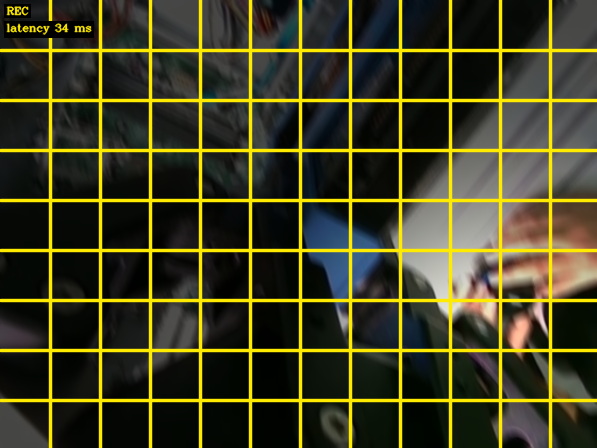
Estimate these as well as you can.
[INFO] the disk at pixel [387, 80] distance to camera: 124 mm
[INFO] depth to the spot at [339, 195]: 139 mm
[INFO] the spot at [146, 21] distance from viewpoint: 370 mm
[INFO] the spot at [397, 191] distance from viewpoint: 136 mm
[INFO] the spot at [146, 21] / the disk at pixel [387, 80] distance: 313 mm
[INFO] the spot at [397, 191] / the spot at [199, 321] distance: 407 mm
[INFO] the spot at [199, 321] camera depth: 500 mm
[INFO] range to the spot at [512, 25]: 112 mm
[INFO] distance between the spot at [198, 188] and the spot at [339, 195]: 48 mm
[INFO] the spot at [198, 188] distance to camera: 107 mm
